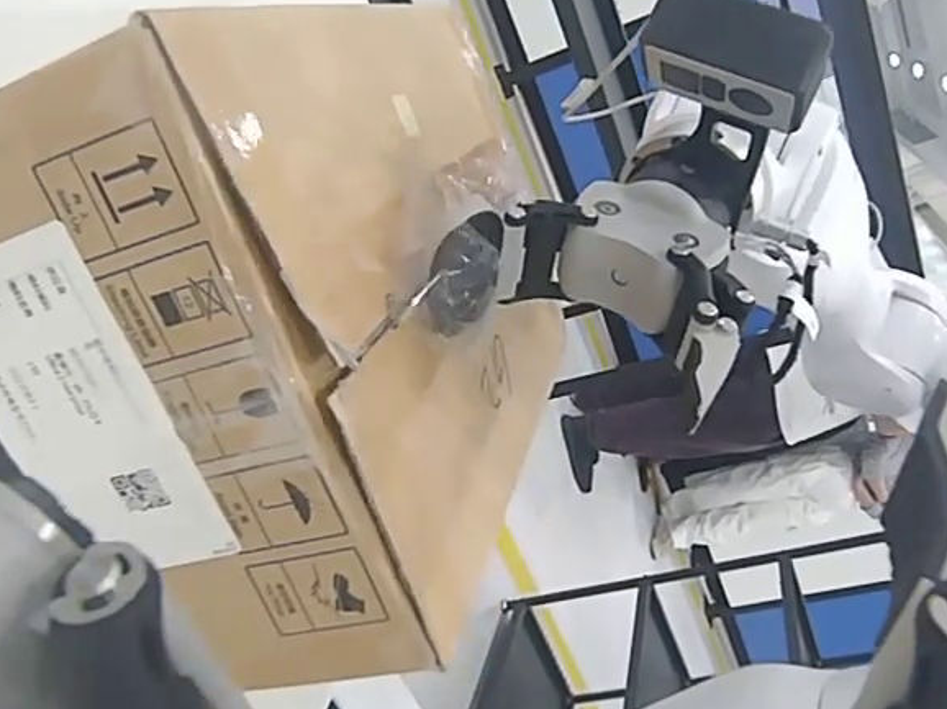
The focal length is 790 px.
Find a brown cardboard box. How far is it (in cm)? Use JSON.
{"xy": [158, 246], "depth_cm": 23.8}
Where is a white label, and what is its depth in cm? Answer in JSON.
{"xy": [33, 343], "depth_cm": 26.1}
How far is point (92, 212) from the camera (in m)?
0.237
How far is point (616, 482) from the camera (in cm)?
323.2
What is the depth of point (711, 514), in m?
3.550
